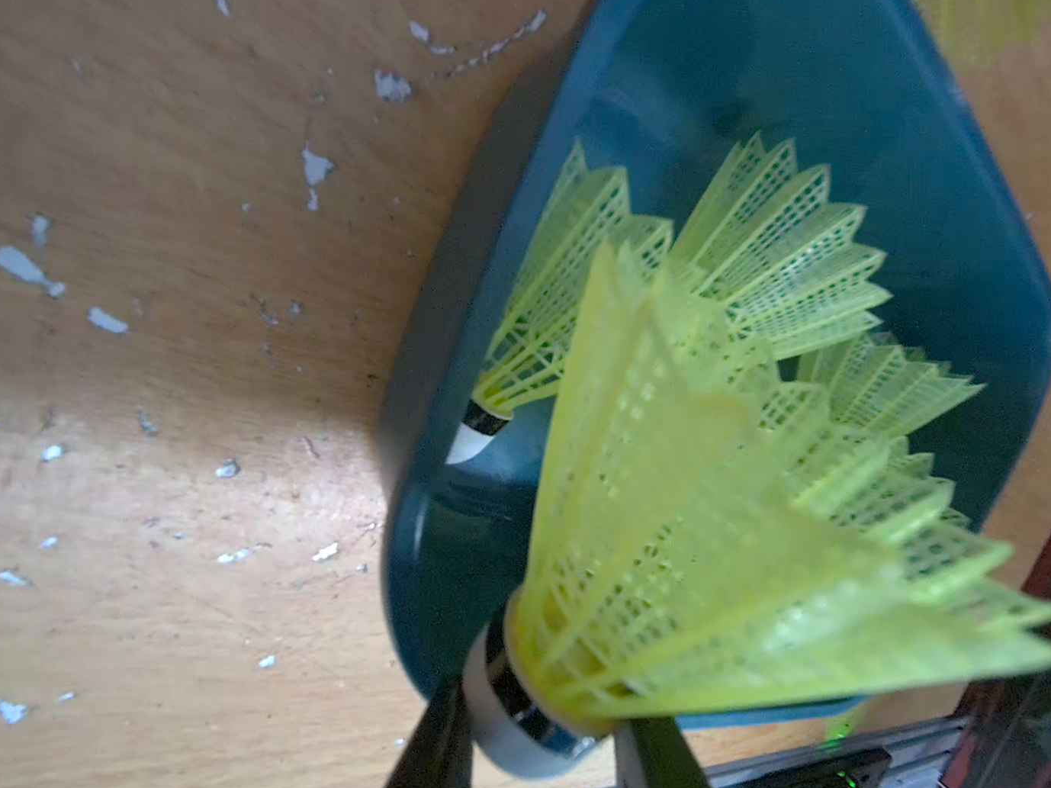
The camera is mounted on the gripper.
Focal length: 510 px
Query: What size is the neon yellow-green shuttlecock at pixel x=768, y=252 along its longest edge? Report lengths in cm.
Result: 6.7 centimetres.
Query: Depth estimate for the neon yellow-green shuttlecock at pixel x=768, y=252, please. Report lengths in cm.
Result: 15.0 centimetres.
